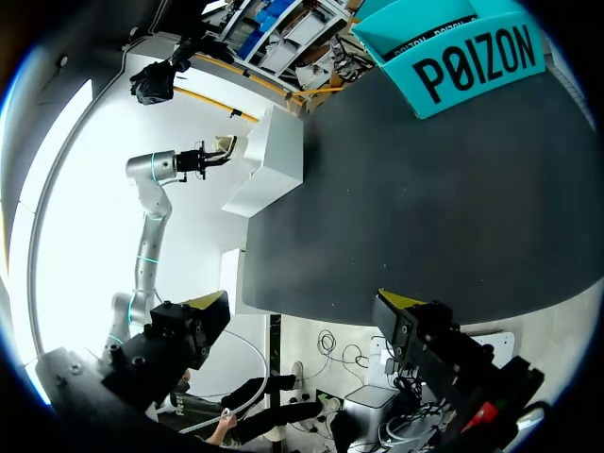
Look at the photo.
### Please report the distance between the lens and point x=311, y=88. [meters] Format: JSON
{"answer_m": 2.18}

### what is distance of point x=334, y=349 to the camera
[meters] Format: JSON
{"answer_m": 1.20}

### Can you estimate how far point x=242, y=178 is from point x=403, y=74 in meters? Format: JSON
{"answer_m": 1.77}

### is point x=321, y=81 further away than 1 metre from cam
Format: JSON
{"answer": true}

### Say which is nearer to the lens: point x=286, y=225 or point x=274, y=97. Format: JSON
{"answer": "point x=286, y=225"}

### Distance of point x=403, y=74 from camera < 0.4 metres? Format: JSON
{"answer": true}

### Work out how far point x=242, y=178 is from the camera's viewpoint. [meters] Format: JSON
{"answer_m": 1.81}

